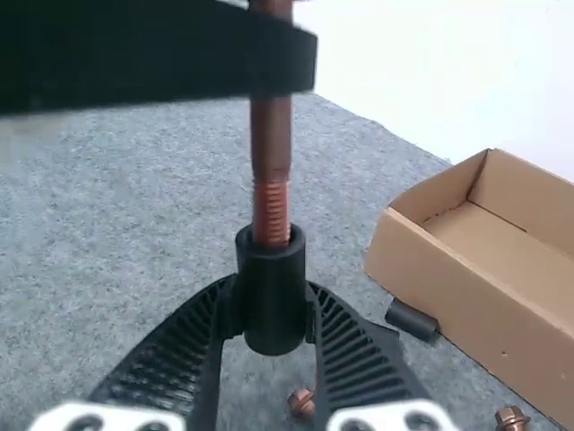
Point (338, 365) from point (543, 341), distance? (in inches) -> 8.2 in
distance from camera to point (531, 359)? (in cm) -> 25.4 cm
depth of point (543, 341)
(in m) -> 0.243 m
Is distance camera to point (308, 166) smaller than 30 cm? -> no
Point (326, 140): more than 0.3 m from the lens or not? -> yes
